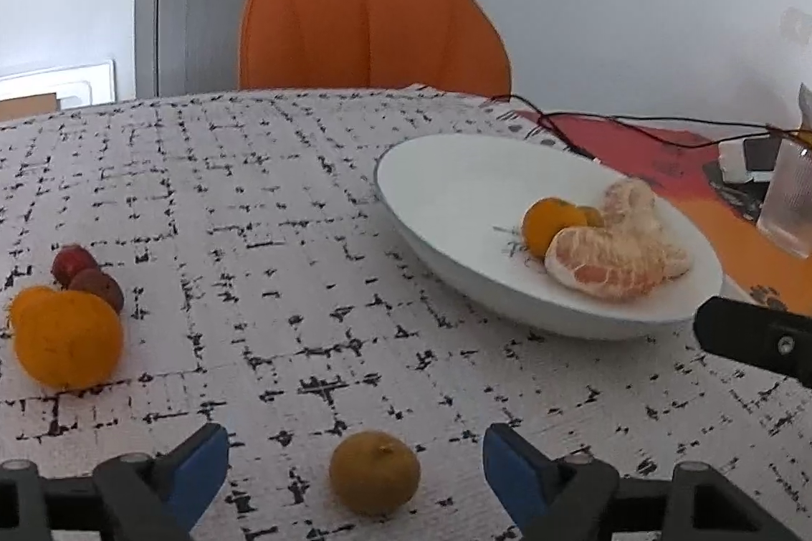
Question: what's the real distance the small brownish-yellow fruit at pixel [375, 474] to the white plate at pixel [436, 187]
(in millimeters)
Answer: ~212 mm

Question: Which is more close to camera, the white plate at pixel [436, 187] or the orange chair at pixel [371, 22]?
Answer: The white plate is closer to the camera.

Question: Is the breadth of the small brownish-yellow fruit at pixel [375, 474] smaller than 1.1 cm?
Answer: Nope.

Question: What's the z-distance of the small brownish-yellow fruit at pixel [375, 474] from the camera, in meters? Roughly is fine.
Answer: 0.15 m, roughly.

